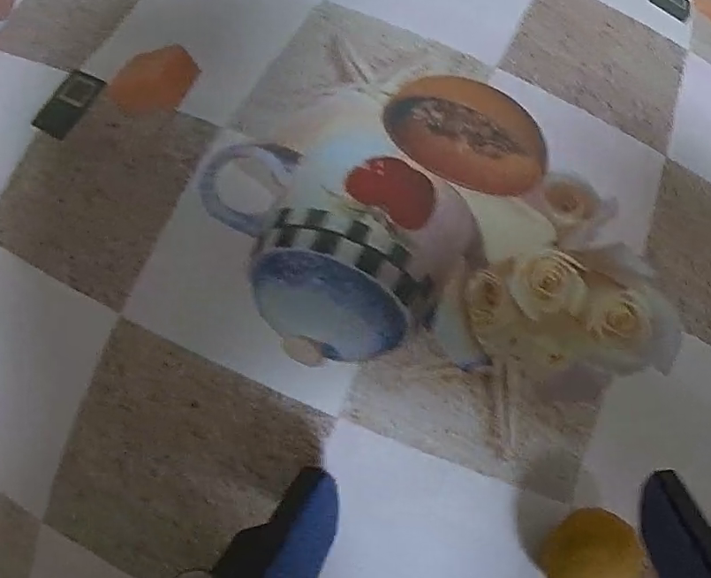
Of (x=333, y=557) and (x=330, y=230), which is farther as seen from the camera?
(x=330, y=230)

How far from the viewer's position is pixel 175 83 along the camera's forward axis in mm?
163

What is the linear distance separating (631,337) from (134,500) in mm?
145

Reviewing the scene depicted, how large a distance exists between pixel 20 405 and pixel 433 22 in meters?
0.18

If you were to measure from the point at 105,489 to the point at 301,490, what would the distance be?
62 millimetres

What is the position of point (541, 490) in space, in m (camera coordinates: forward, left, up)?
(0.129, -0.047, -0.053)

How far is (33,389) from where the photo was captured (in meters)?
0.13

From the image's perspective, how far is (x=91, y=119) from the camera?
0.520 ft

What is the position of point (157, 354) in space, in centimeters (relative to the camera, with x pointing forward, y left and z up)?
(13.8, 5.3, -1.6)

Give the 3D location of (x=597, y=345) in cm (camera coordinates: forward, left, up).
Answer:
(14.1, -6.8, -1.6)

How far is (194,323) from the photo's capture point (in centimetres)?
14.0

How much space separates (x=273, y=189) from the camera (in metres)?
0.15

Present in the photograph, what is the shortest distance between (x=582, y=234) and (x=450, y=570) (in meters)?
0.10

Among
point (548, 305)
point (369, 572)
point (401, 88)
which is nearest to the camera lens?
point (369, 572)

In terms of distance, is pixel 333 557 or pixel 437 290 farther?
pixel 437 290

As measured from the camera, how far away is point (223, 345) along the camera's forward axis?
0.456 ft

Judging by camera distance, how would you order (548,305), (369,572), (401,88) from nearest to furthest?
(369,572) < (548,305) < (401,88)

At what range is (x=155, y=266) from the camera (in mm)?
145

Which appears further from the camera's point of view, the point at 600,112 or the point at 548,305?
the point at 600,112

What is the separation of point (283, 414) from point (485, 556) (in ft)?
0.21

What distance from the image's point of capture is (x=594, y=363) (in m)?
0.14

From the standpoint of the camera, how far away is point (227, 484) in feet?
0.42

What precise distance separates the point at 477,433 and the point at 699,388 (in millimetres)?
73
